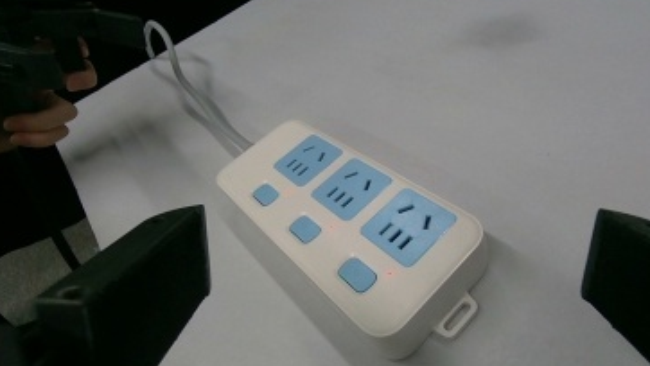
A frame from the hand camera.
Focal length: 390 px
(1) Can you tell whether the power strip is broader than 4 cm? Yes or no?
Solution: yes
(2) What's the depth to the power strip?
Solution: 18.9 cm
